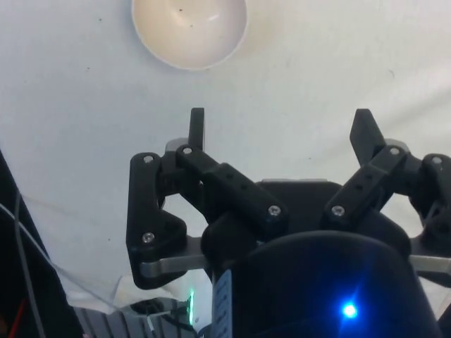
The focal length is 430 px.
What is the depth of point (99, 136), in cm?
62.1
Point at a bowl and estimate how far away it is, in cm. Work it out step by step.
Pixel: (192, 34)
Edge pixels: (139, 35), (244, 35)
Size in the image = 244 - 139 = 105 px
Real size ≈ 11.1 cm
Depth = focal length × real size / size in the image = 430 × 11.1 / 105 = 45.5 cm
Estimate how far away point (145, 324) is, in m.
1.00
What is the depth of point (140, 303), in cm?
93.7
